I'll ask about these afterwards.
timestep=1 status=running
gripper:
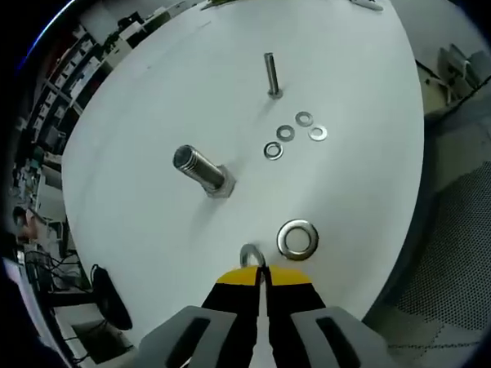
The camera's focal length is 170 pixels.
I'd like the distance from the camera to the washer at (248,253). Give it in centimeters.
15.0 centimetres

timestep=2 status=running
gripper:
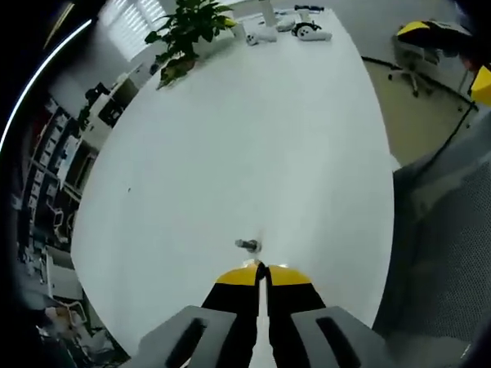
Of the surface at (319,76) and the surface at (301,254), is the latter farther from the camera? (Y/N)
N

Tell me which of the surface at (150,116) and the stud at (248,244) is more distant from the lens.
the surface at (150,116)

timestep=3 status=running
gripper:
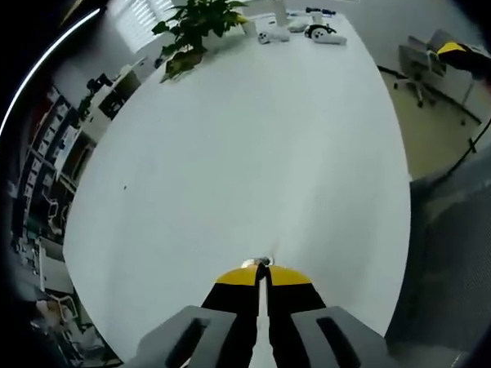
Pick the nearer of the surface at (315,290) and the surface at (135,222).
the surface at (315,290)

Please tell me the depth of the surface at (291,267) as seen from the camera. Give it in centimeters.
19.8 centimetres

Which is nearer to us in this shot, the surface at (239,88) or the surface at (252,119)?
the surface at (252,119)

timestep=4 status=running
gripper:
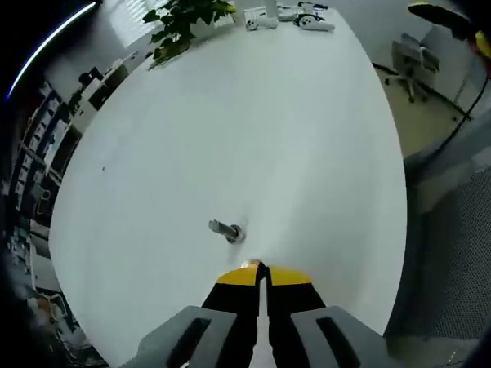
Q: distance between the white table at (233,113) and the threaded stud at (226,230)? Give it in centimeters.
19.9 centimetres

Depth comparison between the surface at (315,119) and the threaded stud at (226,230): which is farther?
the surface at (315,119)

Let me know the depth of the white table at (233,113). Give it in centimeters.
27.1 centimetres

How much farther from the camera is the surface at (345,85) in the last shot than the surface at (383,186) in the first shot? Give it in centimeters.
11.6 centimetres

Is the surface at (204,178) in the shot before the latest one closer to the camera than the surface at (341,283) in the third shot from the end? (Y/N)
N

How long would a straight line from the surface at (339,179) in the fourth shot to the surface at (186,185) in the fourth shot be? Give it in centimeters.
20.0 centimetres

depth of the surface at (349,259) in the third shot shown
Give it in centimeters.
17.7 centimetres

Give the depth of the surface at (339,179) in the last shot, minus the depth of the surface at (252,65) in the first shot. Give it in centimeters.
-4.0 centimetres

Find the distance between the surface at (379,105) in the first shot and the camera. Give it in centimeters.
15.3 centimetres

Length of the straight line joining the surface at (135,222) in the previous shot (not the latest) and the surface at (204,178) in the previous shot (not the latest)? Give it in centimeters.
19.2 centimetres

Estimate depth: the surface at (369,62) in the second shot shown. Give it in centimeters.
127.5 centimetres

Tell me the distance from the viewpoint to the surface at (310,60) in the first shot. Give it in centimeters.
19.9 centimetres

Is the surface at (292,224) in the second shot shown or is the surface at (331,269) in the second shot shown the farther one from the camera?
the surface at (292,224) in the second shot shown

